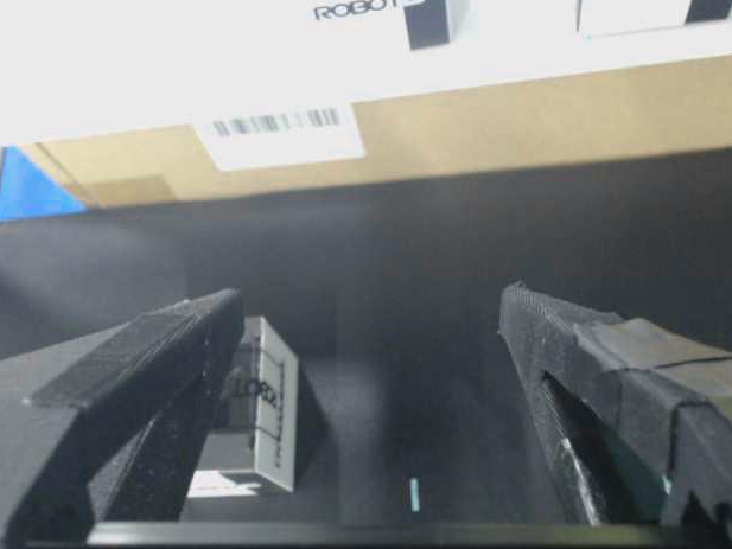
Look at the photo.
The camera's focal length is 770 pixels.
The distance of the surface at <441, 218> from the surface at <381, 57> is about 112mm.
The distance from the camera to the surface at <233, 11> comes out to 244mm.
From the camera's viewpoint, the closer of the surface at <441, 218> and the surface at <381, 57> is the surface at <381, 57>.
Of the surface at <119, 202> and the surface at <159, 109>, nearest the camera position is the surface at <159, 109>.
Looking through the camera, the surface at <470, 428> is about 317mm away.
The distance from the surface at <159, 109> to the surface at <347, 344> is 127mm.
